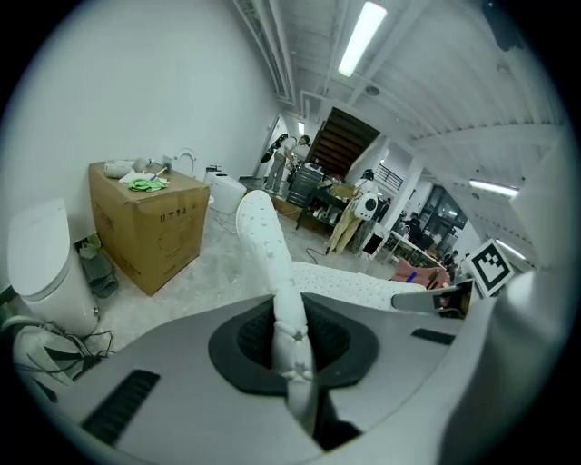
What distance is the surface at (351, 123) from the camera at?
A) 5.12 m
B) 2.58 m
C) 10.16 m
B)

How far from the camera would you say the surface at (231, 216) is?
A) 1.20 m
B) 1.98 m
B)

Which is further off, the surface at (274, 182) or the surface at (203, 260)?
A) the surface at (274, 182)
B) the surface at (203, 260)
A)

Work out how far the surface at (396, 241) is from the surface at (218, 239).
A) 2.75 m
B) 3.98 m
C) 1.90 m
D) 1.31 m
B)

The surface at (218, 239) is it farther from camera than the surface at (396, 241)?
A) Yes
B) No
B)

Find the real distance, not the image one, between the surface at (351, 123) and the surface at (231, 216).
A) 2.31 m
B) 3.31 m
B)

